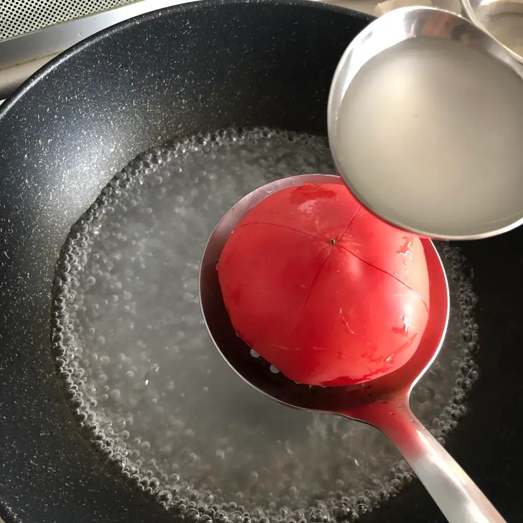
Before I do anything, I need to know how wide the red tomato is.

76 mm

